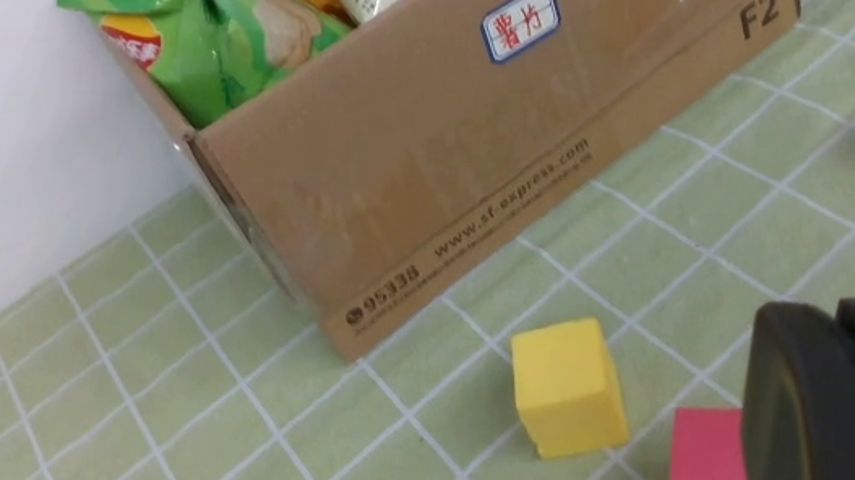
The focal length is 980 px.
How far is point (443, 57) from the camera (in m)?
0.400
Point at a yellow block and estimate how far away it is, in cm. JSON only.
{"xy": [565, 373], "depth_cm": 37.2}
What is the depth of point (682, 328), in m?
0.412
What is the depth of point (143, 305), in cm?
53.4
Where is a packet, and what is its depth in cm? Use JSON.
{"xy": [214, 33], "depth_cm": 40.5}
